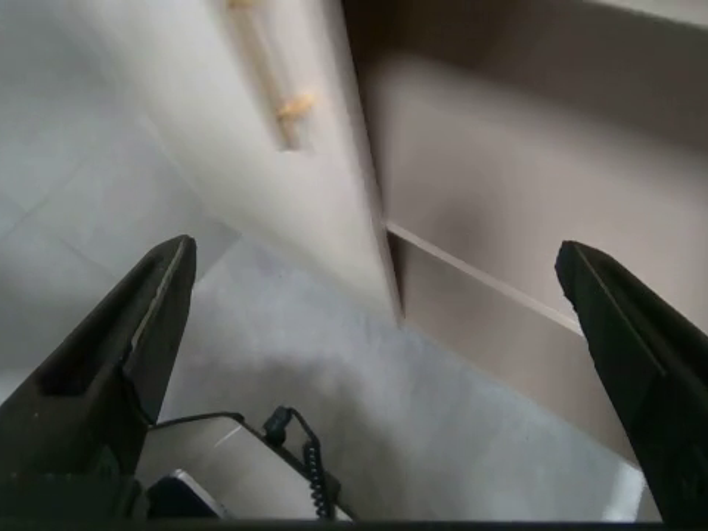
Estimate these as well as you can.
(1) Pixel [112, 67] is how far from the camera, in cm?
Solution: About 66cm from the camera.
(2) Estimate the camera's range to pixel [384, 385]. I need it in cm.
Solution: I'd estimate 87cm.
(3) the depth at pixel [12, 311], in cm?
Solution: Somewhere near 76cm.
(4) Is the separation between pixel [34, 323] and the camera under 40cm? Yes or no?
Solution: no
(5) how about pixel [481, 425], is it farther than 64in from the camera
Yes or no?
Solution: no
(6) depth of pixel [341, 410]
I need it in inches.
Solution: Roughly 34in.
